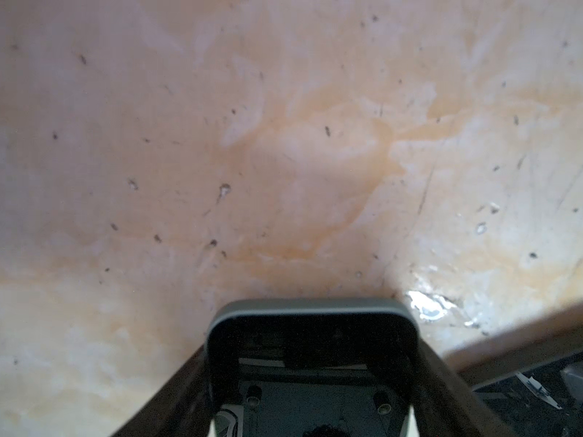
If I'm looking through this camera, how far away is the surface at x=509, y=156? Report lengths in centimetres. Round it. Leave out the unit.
8

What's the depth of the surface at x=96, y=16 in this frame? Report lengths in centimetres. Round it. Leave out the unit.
8

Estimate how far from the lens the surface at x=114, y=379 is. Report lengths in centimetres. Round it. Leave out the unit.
11

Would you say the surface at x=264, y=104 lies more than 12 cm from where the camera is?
no

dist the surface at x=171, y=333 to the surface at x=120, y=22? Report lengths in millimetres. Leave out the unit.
100

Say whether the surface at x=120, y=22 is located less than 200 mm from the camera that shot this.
yes

